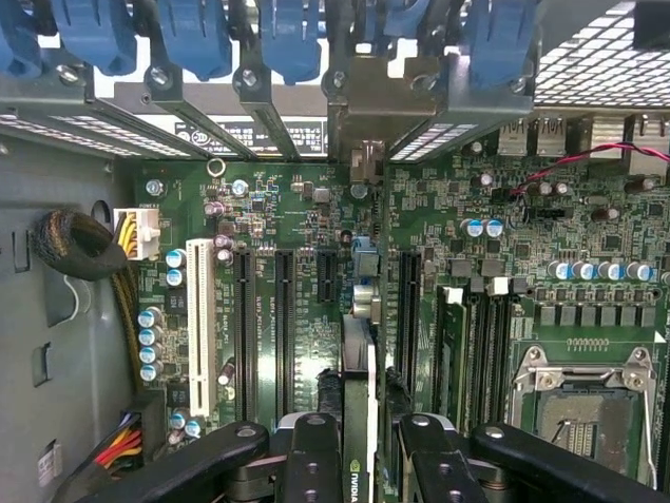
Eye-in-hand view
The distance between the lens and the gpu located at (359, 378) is 14 cm.
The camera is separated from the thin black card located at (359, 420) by 14 cm.
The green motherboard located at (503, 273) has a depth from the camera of 21 cm.
